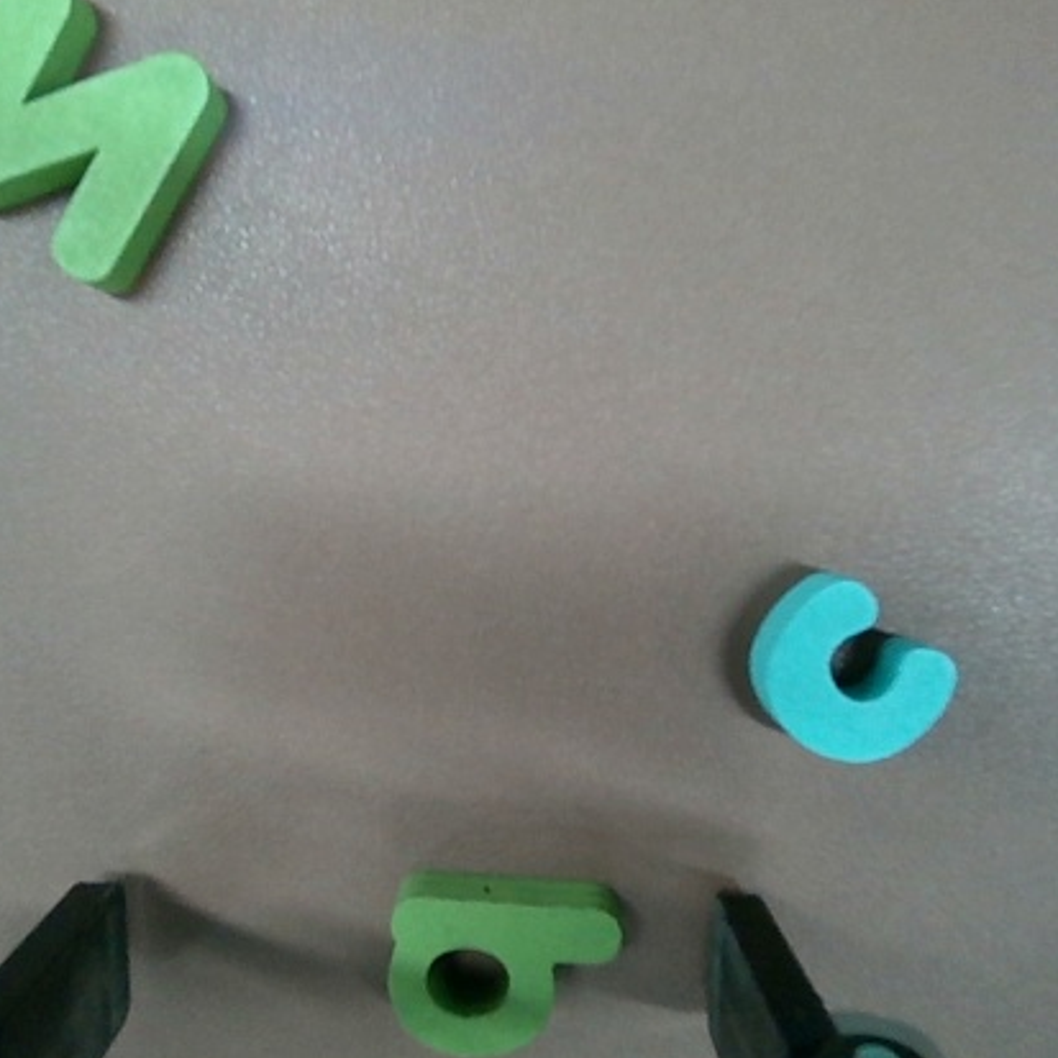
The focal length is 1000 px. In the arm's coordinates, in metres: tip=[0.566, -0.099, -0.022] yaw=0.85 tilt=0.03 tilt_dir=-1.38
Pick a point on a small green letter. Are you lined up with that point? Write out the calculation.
Small green letter: at (482, 938)
Where the gripper would land: (419, 939)
Offset right in the picture ≈ 0.011 m
Offset up in the picture ≈ 0.013 m
Picture right, in the arm's axes = (cos(yaw), sin(yaw)) = (cos(0.85), sin(0.85)) = (0.660, 0.751)
Picture up, in the arm's axes = (-sin(yaw), cos(yaw)) = (-0.751, 0.660)
Move = offset right * picture right + offset up * picture up = 0.011 * (0.660, 0.751) + 0.013 * (-0.751, 0.660) = (-0.003, 0.017) m
Target = tip + move = (0.566, -0.099) + (-0.003, 0.017) = (0.563, -0.082) m
Length of the move = sqrt((-0.003)^2 + 0.017^2) = 0.017 m
Lined up (within 0.02 m)? 0.017 < 0.02, so yes
